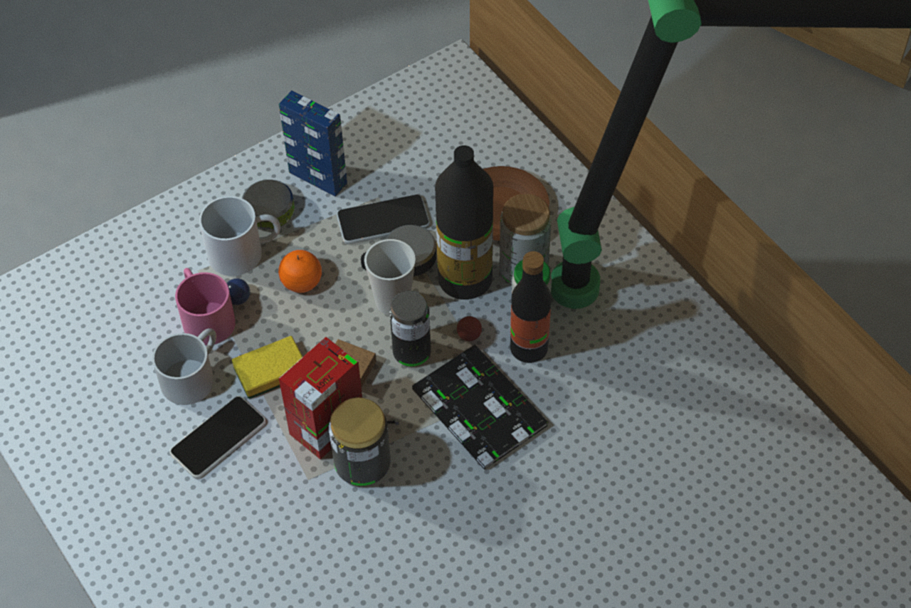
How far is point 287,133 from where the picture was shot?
263.9cm

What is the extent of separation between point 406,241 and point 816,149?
142.3 cm

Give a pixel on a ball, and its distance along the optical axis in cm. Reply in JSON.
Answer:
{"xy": [238, 291], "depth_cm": 254.3}

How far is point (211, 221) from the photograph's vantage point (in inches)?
102.42

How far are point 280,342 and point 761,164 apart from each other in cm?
154.4

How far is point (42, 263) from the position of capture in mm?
2627

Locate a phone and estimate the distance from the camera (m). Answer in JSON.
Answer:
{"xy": [381, 218], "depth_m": 2.662}

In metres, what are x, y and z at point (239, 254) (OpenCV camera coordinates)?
(-0.345, -0.079, 2.566)

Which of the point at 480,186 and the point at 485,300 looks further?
the point at 485,300

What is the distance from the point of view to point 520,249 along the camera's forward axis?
2502 mm

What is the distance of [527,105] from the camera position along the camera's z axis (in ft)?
9.42

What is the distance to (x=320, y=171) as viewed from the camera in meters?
2.67

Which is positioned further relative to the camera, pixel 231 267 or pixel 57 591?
pixel 57 591

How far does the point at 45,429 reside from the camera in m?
2.45

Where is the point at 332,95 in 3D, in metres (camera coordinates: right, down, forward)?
(-0.289, -0.490, 3.781)

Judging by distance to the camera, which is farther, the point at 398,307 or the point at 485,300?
the point at 485,300

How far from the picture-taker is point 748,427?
7.992 ft

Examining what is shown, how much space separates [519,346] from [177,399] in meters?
0.53

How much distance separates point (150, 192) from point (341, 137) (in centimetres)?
112.3
